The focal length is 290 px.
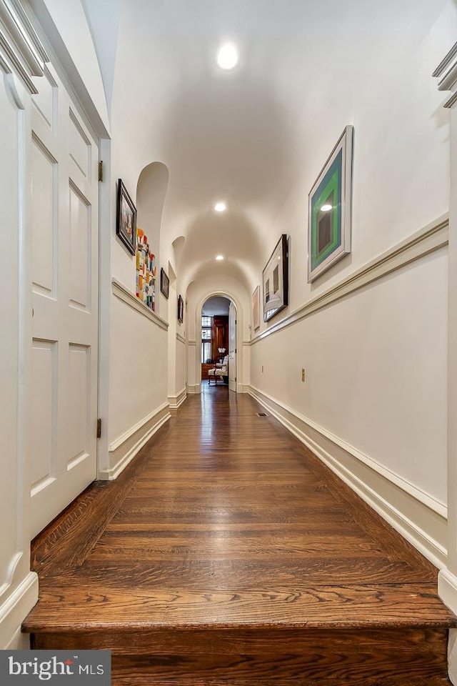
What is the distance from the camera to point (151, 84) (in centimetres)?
183

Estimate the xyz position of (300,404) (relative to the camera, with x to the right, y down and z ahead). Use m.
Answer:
(0.65, 0.55, 2.62)

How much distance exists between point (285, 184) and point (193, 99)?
1.15 metres

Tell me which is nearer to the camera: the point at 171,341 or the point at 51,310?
the point at 51,310

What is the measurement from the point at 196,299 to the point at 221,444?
15.8 ft

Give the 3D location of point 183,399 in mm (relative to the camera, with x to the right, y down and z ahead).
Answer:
(-782, 994, 5133)

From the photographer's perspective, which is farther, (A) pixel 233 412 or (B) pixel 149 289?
(A) pixel 233 412

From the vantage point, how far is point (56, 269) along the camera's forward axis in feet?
4.00

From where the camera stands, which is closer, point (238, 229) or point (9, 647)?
point (9, 647)

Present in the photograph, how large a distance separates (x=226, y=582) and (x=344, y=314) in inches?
56.2

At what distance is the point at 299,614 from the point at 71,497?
1074 mm

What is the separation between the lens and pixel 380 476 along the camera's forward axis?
4.23 ft

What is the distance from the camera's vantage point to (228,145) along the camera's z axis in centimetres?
246

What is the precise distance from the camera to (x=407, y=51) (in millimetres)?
1188

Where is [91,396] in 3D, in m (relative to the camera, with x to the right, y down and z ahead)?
(-0.72, 0.29, 1.55)

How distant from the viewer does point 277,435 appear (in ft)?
8.73

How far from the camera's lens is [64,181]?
50.0 inches

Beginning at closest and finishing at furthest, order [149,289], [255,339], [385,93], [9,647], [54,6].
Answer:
[9,647]
[54,6]
[385,93]
[149,289]
[255,339]

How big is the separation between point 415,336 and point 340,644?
0.99 metres

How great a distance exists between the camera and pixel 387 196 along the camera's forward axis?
133cm

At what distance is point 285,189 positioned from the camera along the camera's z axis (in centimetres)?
292

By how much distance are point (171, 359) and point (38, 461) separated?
3251mm

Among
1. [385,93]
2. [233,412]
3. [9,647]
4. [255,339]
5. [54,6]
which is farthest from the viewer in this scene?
[255,339]
